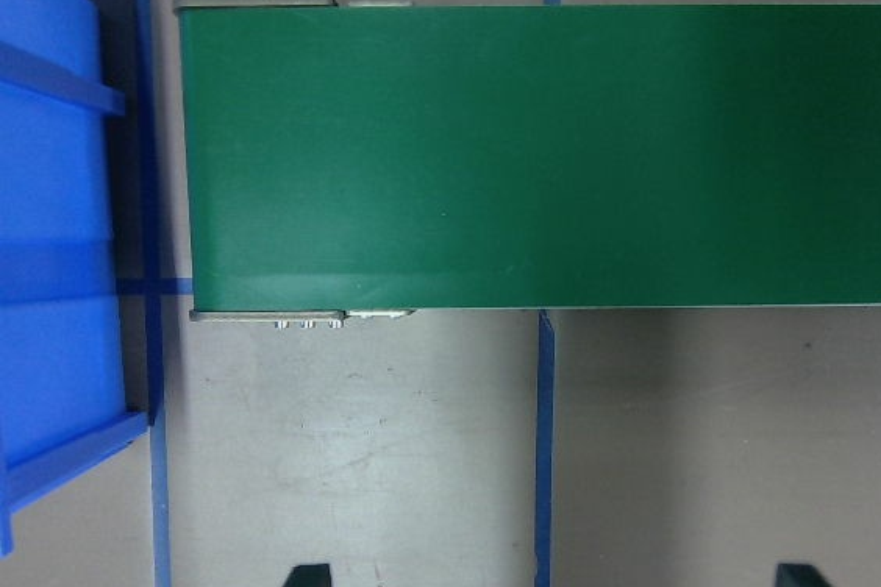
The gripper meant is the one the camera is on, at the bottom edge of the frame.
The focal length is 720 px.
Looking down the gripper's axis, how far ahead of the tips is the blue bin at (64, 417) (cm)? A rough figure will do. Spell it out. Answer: Twenty-two centimetres
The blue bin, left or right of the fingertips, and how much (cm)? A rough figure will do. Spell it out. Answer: Left: twenty-four centimetres
